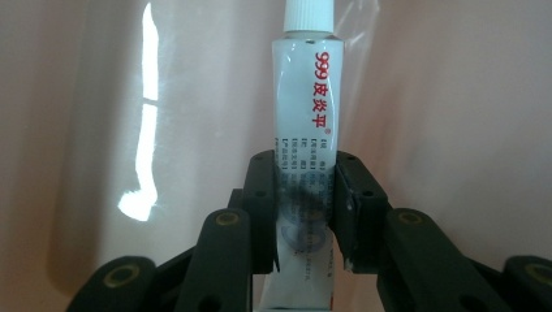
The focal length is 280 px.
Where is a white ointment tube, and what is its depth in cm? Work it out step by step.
Pixel: (306, 109)
Edges: (275, 154), (336, 157)
Span in pixels = √((336 − 275)² + (157 − 154)²) = 61 px
Physical span ≈ 2.0 cm
Depth = focal length × physical span / span in pixels = 280 × 2.0 / 61 = 9.2 cm
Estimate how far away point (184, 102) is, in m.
0.15
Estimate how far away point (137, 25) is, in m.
0.14
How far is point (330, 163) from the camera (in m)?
0.09
